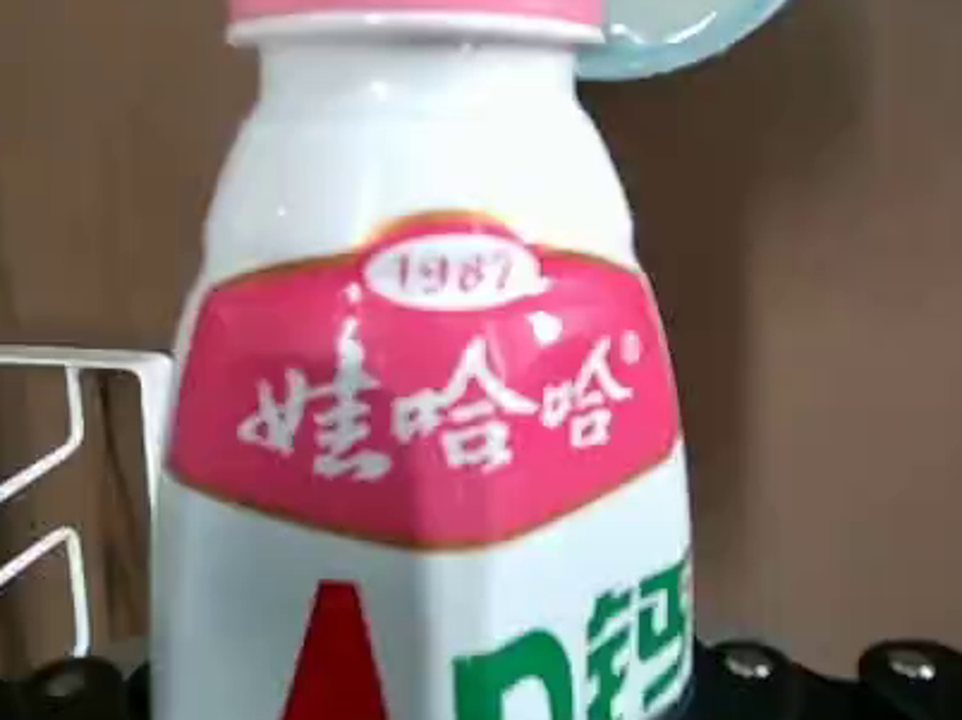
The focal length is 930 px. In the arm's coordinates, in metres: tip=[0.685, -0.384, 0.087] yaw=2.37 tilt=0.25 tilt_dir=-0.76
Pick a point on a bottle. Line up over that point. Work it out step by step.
Bottle: pixel (417, 470)
Where the gripper would land: (587, 417)
Offset right in the picture ~ 0.018 m, after correcting for the viewing angle (in raw pixels, the point is left of the landing spot)
Offset up in the picture ~ 0.042 m, after correcting for the viewing angle (in raw pixels, the point is below the landing spot)
Picture right, in the arm's axes = (cos(yaw), sin(yaw)) = (cos(2.37), sin(2.37)) = (-0.717, 0.697)
Picture up, in the arm's axes = (-sin(yaw), cos(yaw)) = (-0.697, -0.717)
Move = offset right * picture right + offset up * picture up = 0.018 * (-0.717, 0.697) + 0.042 * (-0.697, -0.717) = (-0.042, -0.018) m
Goal = tip + move = (0.685, -0.384) + (-0.042, -0.018) = (0.643, -0.402) m
Distance to move = sqrt((-0.042)**2 + (-0.018)**2) = 0.046 m
Lined up already (within 0.02 m)? 0.046 >= 0.02, so no
